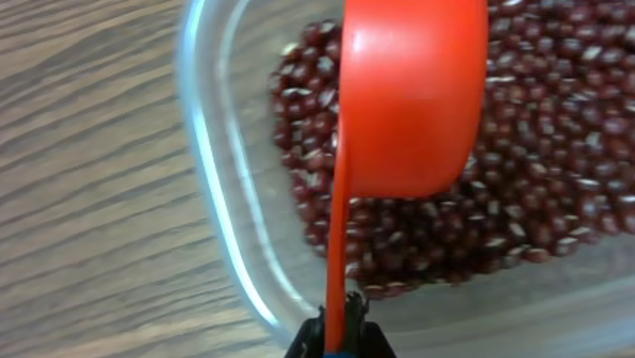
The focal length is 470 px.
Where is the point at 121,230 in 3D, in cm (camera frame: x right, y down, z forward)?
(-7.6, 2.0, 19.1)

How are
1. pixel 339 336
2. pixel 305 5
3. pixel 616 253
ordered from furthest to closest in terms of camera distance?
pixel 305 5 → pixel 616 253 → pixel 339 336

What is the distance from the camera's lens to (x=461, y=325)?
168 millimetres

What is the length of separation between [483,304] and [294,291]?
0.07 m

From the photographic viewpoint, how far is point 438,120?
9.2cm

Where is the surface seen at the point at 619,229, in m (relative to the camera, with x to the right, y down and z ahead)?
(0.087, 0.014, 0.129)

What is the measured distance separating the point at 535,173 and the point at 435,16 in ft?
0.24

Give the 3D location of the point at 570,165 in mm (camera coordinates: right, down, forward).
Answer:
(77, -4, 138)

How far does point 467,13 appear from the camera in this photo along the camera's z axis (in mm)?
92

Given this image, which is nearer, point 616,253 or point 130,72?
point 616,253

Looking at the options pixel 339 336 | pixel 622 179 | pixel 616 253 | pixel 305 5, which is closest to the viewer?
pixel 339 336

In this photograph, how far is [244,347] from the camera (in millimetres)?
180

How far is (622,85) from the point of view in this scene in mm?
134

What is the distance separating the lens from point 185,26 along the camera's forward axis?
0.19 m

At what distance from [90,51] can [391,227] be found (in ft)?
0.47

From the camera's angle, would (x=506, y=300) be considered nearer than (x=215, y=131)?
Yes

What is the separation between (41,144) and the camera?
0.20 metres

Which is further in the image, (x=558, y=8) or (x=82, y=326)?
(x=82, y=326)

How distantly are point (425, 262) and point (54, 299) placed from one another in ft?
0.48

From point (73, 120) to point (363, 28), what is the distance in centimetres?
15.2

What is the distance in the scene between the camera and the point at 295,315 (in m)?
0.18

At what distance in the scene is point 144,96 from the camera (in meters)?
0.19
